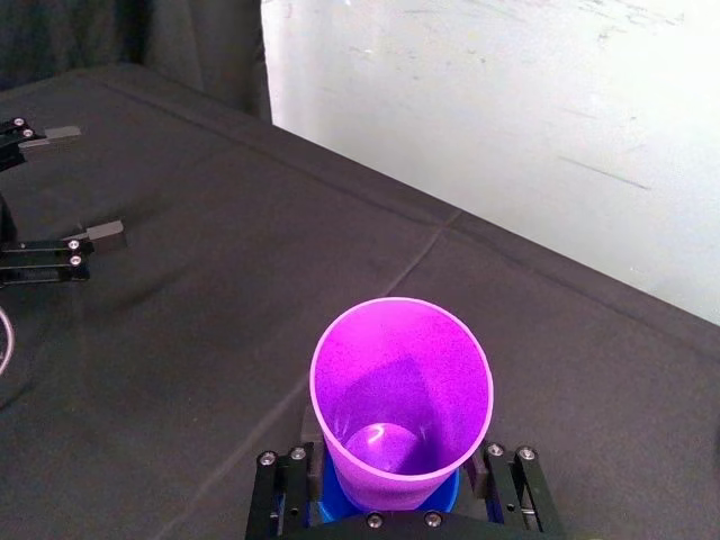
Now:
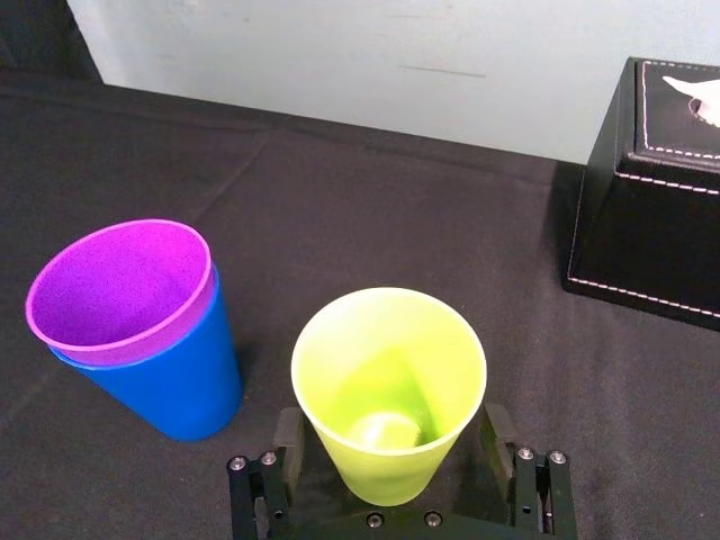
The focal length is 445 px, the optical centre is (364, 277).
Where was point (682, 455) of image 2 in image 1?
out of view
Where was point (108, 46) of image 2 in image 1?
[275, 69]
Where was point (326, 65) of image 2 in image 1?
[482, 137]
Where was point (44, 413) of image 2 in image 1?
[233, 500]
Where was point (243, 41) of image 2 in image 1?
[406, 95]
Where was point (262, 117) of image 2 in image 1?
[432, 206]
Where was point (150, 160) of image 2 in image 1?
[326, 233]
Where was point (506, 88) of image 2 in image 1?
[669, 206]
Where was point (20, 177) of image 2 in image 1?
[213, 224]
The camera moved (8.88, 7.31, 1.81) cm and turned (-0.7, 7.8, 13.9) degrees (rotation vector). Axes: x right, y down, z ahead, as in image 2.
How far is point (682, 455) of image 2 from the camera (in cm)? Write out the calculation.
In image 1: out of view, so can't triangulate
Depth ≈ 20.4 cm
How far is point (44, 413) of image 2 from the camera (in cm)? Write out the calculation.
In image 1: (233, 500)
Lens distortion: small
Without the rotation = (233, 500) rotated by (0.7, -7.8, -13.9) degrees = (226, 536)
Parallax in x = 226 − 44 = 182 px
Pixels from centre = 226 − 364 = -138 px
Depth = (focal length × move right − pixels from centre × move ahead) / parallax = (445 × 8.88 − (-138) × 1.81) / 182 = (3951.6 − (-249.78)) / 182 = 4201.38 / 182 = 23.1 cm
